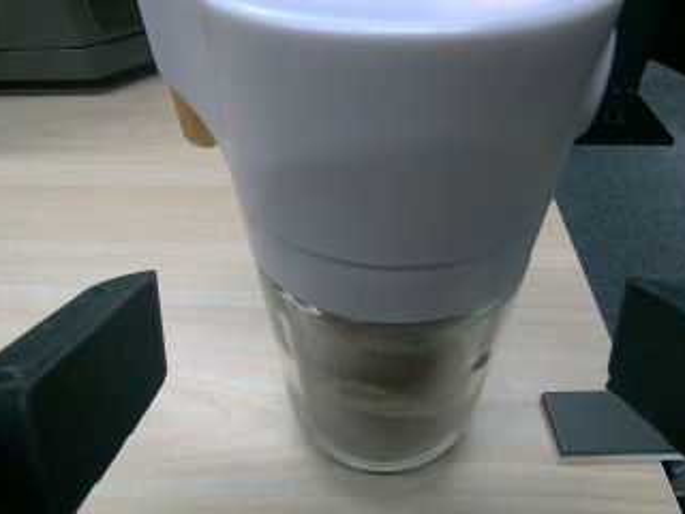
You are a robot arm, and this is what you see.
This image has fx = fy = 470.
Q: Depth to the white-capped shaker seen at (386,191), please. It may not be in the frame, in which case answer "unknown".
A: 6.0 cm
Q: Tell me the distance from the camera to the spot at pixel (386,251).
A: 6.6 cm
